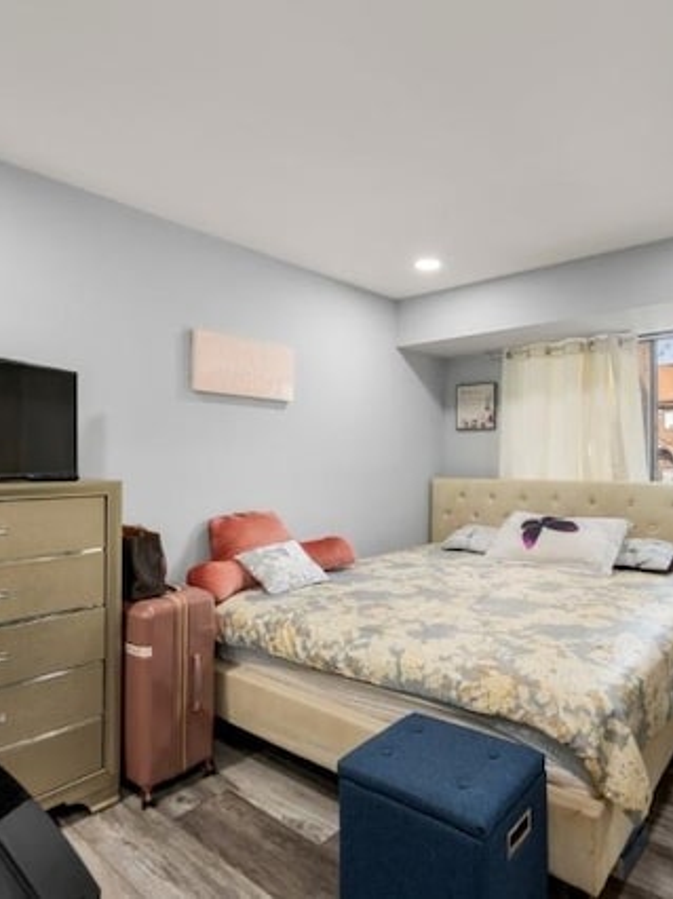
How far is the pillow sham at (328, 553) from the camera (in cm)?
327.1
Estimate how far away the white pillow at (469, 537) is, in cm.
391.1
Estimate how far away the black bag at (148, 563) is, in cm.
230.3
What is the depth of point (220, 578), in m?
2.70
